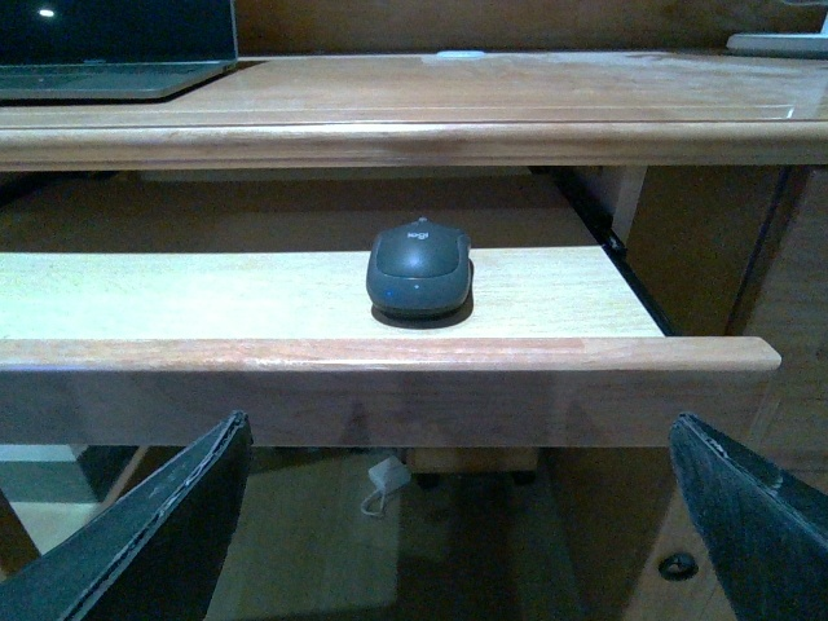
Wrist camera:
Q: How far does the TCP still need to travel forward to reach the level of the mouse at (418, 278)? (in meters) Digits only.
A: 0.157
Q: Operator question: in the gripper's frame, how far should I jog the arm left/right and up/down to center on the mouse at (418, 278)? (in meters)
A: left 0.006, then down 0.043
